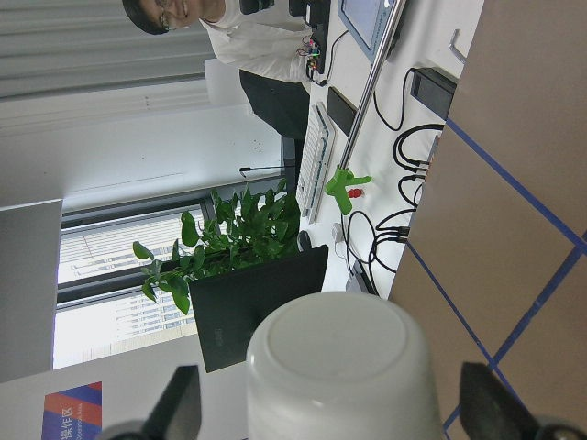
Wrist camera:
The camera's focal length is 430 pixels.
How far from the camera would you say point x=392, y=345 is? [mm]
About 127 mm.
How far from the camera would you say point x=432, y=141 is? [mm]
About 724 mm.
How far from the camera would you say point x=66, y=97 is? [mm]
About 3220 mm.
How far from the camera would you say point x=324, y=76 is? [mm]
About 1131 mm.
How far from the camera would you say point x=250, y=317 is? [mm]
About 1050 mm.
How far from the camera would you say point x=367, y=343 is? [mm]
About 128 mm.
